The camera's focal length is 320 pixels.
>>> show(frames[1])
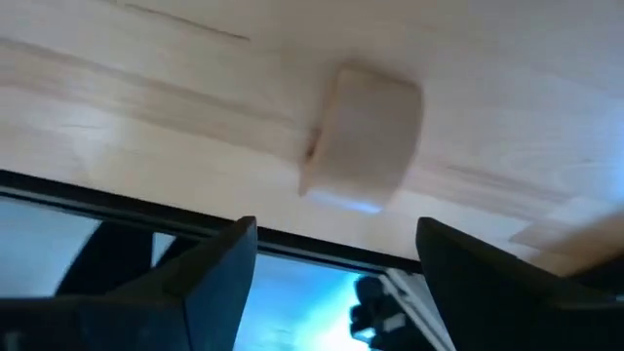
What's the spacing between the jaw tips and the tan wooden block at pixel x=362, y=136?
The gap is 3.4 centimetres.
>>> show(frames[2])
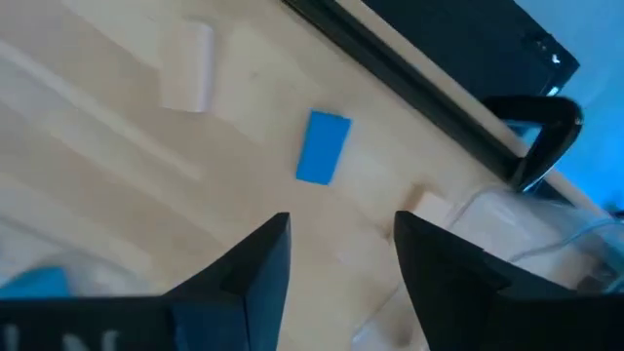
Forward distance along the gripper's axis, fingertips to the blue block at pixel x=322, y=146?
That'd be 16.0 centimetres.
